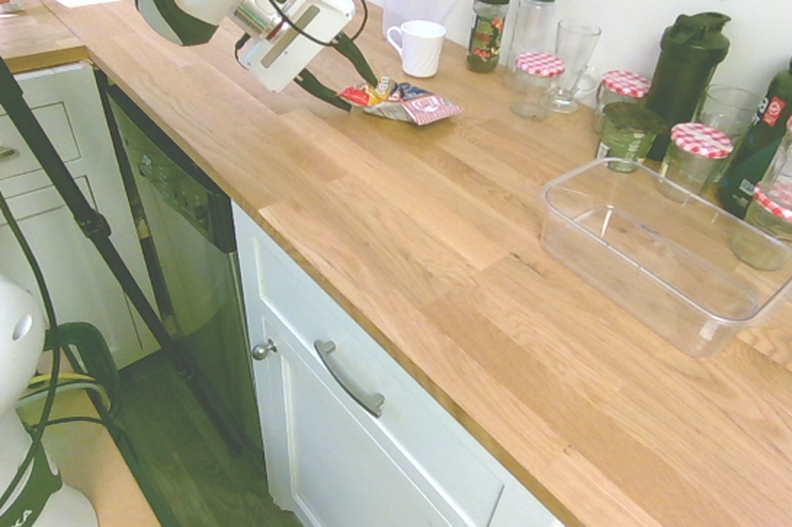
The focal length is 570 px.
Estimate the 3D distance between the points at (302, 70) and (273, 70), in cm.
4.4
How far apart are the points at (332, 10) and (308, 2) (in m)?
0.03
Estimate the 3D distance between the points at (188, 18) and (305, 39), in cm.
19.8
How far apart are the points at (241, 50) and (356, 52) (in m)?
0.18
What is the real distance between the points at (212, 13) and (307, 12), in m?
0.15
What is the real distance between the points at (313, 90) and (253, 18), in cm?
14.9
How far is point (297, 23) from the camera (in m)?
0.83
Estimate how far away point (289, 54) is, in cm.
86.2
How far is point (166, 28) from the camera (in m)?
0.68
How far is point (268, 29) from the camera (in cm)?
82.5
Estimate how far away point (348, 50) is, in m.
0.85
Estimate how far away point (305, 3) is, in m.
0.80
